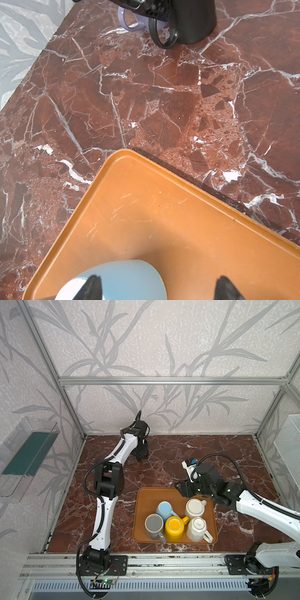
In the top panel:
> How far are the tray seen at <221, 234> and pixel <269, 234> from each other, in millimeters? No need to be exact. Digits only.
50
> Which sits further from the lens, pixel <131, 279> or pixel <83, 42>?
pixel <83, 42>
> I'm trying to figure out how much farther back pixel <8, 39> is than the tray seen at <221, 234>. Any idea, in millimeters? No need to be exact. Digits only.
320
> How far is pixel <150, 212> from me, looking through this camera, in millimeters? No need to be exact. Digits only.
290
